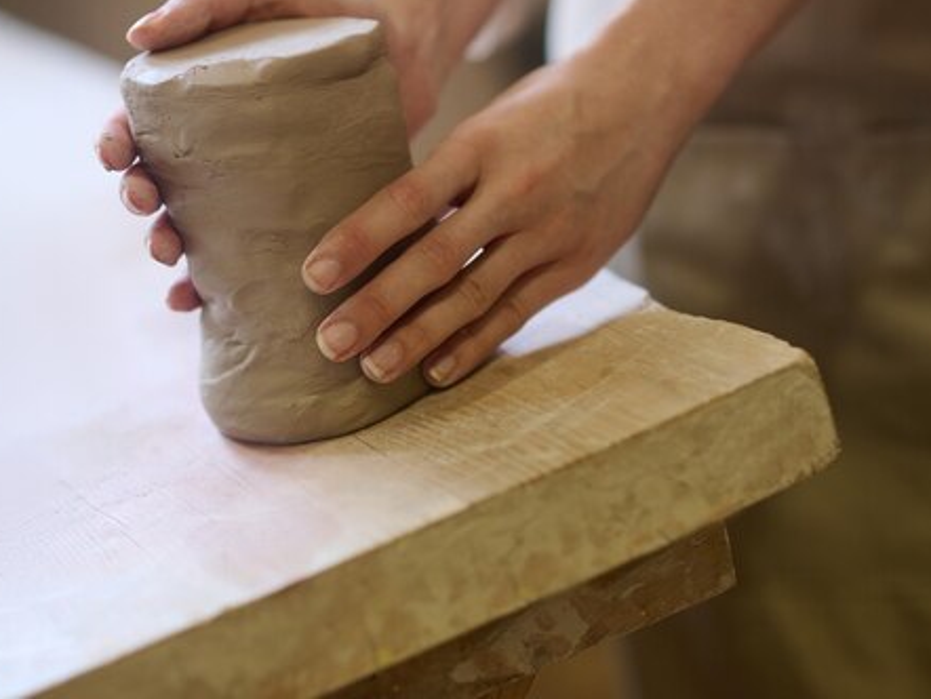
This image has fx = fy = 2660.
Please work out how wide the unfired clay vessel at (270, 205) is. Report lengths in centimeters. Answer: 9.2 centimeters
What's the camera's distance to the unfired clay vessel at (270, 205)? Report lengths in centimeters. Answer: 101.3 centimeters
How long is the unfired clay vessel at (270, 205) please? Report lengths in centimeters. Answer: 16.0 centimeters
